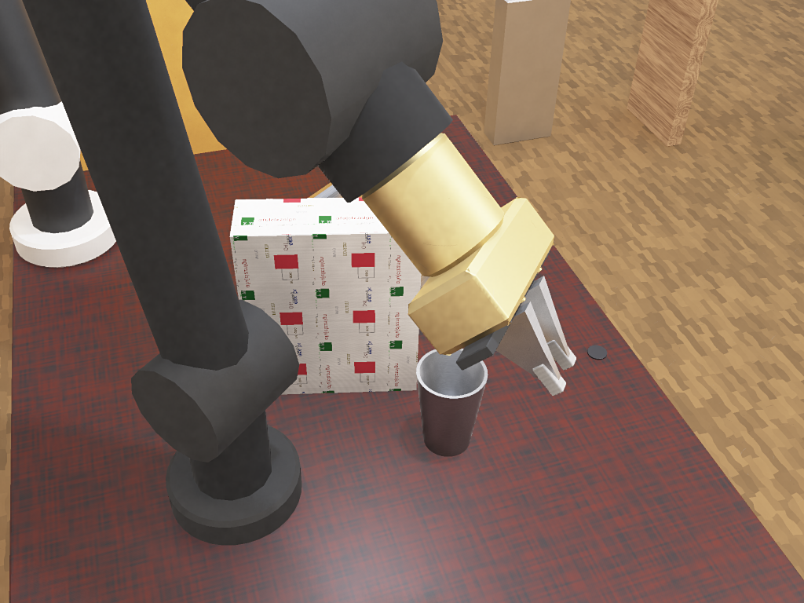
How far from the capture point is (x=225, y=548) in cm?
77.0

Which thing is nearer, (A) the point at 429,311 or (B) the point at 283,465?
(A) the point at 429,311

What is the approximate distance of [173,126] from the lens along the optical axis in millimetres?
576

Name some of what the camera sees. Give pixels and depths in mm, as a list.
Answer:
- coin (597, 352): 962 mm

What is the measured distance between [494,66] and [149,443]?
6.575 feet

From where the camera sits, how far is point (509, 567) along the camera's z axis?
76.0 centimetres

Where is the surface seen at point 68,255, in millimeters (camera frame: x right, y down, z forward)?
(-402, -55, 1047)

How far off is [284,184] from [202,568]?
1.958 feet

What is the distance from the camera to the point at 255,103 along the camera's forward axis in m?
0.421

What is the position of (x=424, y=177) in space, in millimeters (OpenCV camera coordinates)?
(11, -62, 437)

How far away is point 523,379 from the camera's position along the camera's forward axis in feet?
3.056

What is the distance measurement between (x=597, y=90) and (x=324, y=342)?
241.0 centimetres

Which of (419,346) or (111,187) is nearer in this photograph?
(111,187)

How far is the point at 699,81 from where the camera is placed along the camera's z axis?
10.113 ft

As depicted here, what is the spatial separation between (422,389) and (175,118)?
0.343m

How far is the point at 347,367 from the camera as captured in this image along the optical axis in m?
0.888

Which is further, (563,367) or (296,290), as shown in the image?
(296,290)

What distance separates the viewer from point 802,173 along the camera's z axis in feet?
8.650
